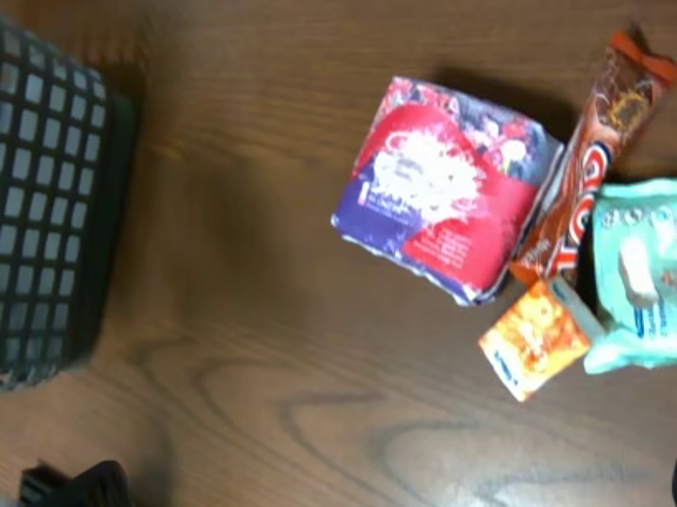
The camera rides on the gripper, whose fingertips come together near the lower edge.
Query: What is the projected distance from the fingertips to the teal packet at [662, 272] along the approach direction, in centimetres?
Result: Approx. 21.9 centimetres
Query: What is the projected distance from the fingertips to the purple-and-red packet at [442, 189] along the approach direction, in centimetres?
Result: Approx. 28.0 centimetres
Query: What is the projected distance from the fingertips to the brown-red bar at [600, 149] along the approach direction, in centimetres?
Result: Approx. 27.1 centimetres
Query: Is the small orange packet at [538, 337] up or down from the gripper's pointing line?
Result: Down
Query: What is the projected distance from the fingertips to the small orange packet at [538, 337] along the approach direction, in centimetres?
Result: Approx. 22.2 centimetres
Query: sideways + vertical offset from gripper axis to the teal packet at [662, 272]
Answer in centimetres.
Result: Right: 15.9 centimetres; down: 4.6 centimetres
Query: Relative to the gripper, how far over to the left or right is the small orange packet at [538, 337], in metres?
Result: Right: 0.092 metres
